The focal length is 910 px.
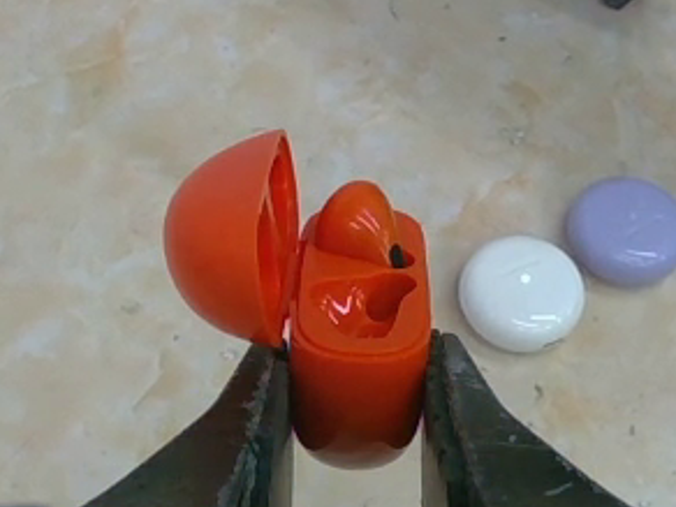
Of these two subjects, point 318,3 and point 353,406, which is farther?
point 318,3

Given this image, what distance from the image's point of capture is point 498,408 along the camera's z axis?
0.110 m

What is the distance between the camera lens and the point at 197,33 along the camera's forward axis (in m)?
0.457

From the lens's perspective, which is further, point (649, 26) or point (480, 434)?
point (649, 26)

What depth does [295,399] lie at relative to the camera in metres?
0.128

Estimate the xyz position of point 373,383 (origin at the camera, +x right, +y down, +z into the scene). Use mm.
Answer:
(5, 17, 122)

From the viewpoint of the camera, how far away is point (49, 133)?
424mm

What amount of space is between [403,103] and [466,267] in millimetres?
105

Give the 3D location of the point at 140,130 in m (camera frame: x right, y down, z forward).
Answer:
(-0.092, -0.057, 0.423)

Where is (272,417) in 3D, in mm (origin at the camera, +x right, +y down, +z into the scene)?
(-8, 20, 109)

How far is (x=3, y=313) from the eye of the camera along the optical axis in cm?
37.2

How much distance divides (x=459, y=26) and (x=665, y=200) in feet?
0.479

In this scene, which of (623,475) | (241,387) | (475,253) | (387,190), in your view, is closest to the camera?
(241,387)

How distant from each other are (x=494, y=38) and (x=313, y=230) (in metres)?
0.335

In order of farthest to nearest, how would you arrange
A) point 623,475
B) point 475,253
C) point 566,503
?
1. point 475,253
2. point 623,475
3. point 566,503

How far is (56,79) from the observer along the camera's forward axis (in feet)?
1.448

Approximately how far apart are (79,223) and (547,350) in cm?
20.6

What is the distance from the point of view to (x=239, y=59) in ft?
1.468

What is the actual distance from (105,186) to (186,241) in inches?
11.56

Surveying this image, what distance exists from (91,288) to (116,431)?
0.216 feet

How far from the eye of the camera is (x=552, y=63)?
1.451ft

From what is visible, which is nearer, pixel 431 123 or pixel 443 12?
pixel 431 123

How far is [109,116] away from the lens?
16.88 inches
